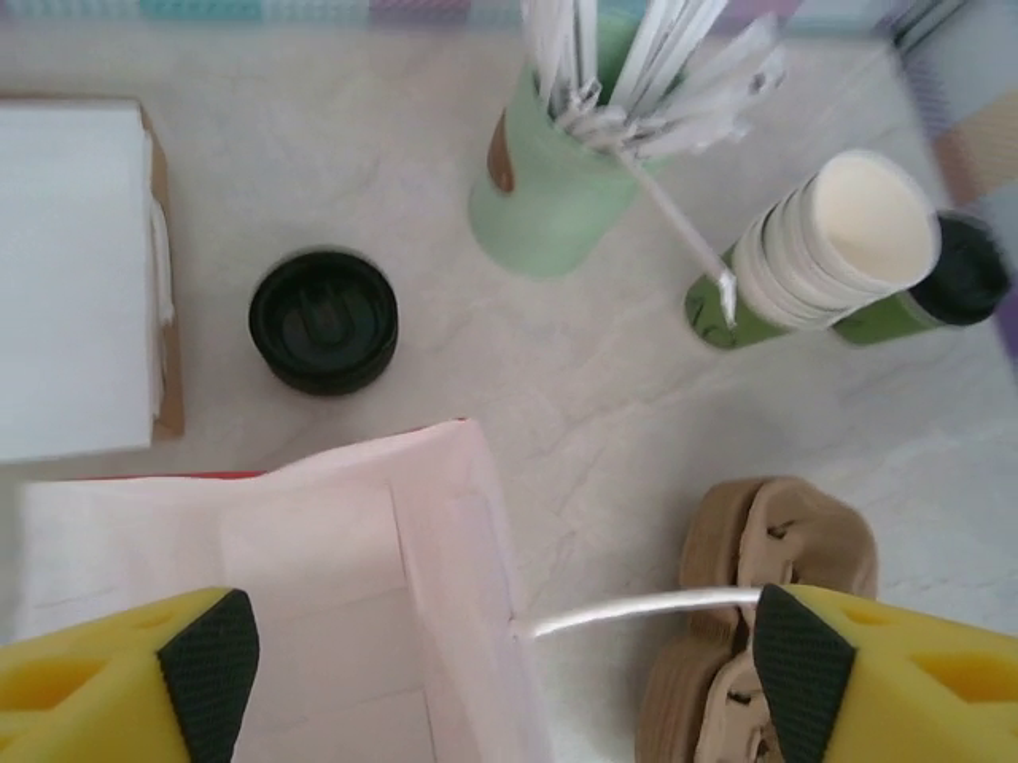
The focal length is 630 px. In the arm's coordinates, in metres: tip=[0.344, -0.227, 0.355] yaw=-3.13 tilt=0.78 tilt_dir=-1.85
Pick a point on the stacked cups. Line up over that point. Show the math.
Stacked cups: pixel (827, 240)
Going straight down, the gripper lands at: (361, 577)
Gap right in the picture ≈ 0.234 m
Gap up in the picture ≈ 0.180 m
Picture right, in the arm's axes = (cos(yaw), sin(yaw)) = (cos(-3.13), sin(-3.13)) = (-1.000, -0.012)
Picture up, in the arm's axes = (-sin(yaw), cos(yaw)) = (0.012, -1.000)
Move = gap right × picture right + gap up × picture up = 0.234 × (-1.000, -0.012) + 0.180 × (0.012, -1.000) = (-0.232, -0.183) m
Target = tip + move = (0.344, -0.227) + (-0.232, -0.183) = (0.112, -0.410) m
Length of the move = √((-0.232)² + (-0.183)²) = 0.295 m
Lined up to begin with (within 0.02 m)? 0.295 ≥ 0.02, so no
